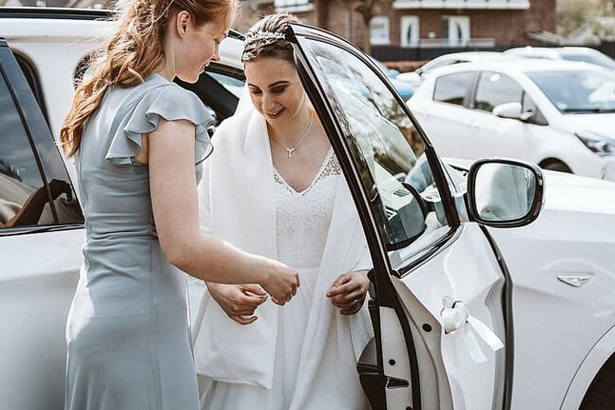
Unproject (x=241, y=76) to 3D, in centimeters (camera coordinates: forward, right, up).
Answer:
(334, -22, 43)

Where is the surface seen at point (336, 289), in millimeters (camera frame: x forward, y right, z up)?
(2776, 82, -234)

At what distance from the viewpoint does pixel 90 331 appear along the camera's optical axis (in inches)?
96.3

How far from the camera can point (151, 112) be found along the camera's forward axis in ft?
7.48

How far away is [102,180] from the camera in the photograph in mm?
2365

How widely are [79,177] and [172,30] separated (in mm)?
426

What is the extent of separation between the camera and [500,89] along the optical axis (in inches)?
420

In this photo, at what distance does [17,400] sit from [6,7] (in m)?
1.28

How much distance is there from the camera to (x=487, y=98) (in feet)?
35.6

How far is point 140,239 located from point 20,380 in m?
0.53

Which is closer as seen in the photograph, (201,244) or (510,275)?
(201,244)

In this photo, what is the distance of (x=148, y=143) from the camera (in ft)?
7.59

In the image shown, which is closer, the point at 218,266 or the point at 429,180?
the point at 218,266

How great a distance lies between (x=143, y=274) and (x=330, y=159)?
2.57ft

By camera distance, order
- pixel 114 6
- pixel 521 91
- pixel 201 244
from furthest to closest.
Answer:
pixel 521 91, pixel 114 6, pixel 201 244

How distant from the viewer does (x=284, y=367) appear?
295cm

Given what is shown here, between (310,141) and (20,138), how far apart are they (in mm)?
841

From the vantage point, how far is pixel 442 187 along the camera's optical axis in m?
3.05

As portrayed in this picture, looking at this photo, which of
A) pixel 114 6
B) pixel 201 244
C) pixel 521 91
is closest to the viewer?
pixel 201 244

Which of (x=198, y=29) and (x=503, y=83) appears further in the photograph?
(x=503, y=83)

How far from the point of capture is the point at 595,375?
3.36 meters

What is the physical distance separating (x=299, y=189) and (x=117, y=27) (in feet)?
2.53

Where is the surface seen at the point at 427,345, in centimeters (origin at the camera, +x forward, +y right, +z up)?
(250, 30, -35)
